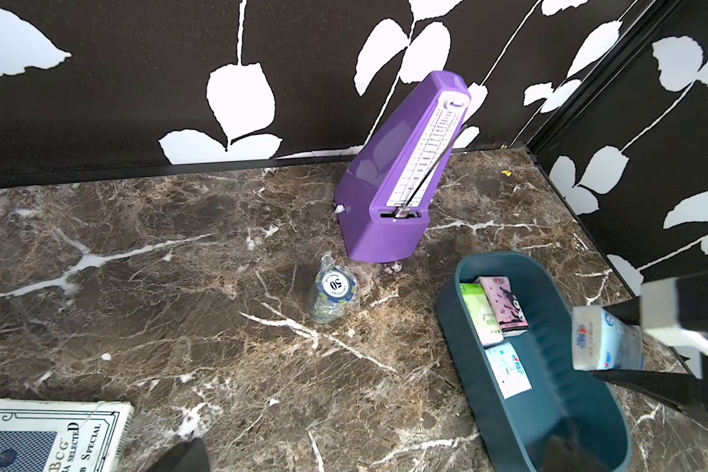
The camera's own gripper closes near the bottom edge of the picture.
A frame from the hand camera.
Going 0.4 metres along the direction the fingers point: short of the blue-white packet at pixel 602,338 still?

No

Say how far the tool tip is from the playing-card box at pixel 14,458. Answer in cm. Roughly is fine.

27 centimetres

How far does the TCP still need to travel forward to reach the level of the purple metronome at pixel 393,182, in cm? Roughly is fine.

29 centimetres

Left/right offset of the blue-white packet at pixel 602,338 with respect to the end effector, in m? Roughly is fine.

0.19 metres right

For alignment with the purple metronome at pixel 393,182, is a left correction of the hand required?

No

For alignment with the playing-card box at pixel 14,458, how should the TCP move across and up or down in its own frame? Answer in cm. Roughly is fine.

23 centimetres left; 11 centimetres down

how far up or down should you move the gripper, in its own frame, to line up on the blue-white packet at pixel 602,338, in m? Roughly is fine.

0.09 metres down

